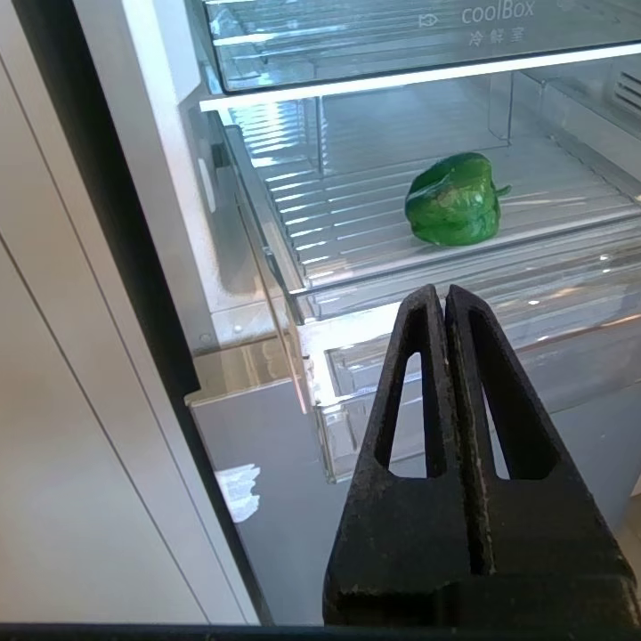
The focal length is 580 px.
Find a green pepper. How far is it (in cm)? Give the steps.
Pixel: (453, 194)
Opposite edges: (442, 244), (470, 152)
Size in pixels = sqrt((470 - 442)^2 + (244 - 152)^2) = 96 px
Actual size: about 8.4 cm
Depth = focal length * actual size / size in pixels = 580 * 8.4 / 96 = 50.8 cm
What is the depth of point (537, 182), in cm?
60.1
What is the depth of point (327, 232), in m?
0.53
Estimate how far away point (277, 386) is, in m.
0.49
